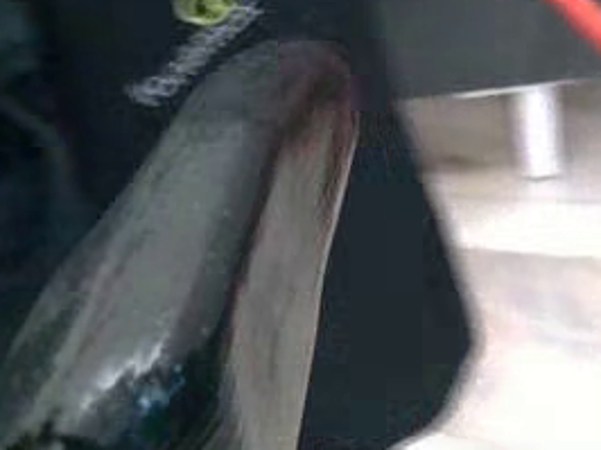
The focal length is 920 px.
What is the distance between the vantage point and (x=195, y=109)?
0.08 metres

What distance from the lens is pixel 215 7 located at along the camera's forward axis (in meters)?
0.38

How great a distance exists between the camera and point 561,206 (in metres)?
0.99

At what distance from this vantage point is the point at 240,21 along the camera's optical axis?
1.277 ft

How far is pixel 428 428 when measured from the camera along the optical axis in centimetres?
80.8

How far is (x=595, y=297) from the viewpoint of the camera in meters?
0.90

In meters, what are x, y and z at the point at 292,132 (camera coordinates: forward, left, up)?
(0.075, 0.001, 0.008)

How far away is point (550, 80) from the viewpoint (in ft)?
2.53

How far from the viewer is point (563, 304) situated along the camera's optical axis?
2.975ft

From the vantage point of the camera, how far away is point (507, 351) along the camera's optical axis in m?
0.89

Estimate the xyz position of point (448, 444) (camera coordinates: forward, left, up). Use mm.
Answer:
(840, -136, -196)
